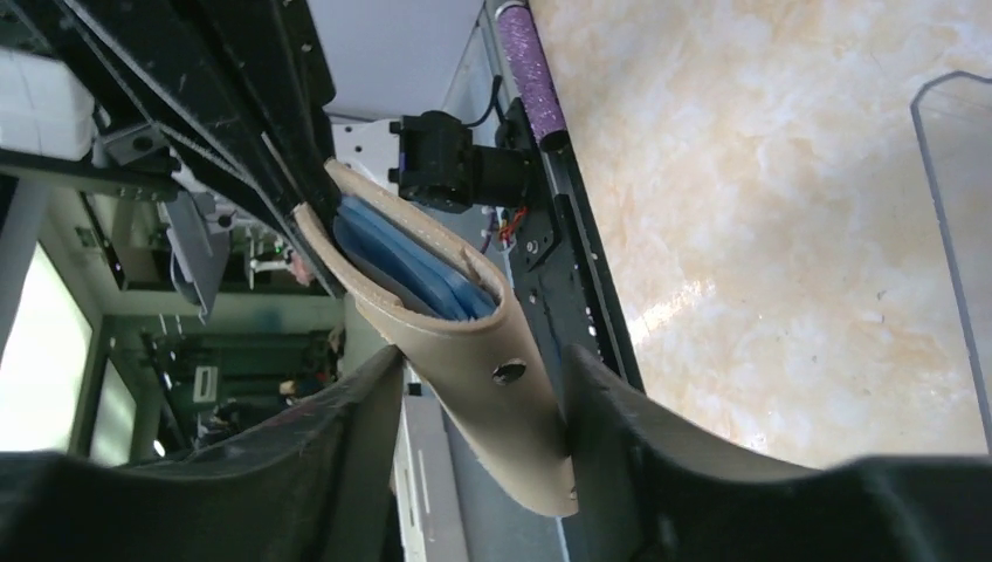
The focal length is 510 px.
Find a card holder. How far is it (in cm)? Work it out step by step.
Location: (473, 356)
Edges: (413, 368), (511, 289)
Apparent size = √((511 - 413)² + (368 - 289)²) = 126 px
Actual size ≈ 2.8 cm
Depth = focal length · actual size / apparent size = 510 · 2.8 / 126 = 11.3 cm
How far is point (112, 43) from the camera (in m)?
0.118
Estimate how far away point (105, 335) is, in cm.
440.2
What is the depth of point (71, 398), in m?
3.999
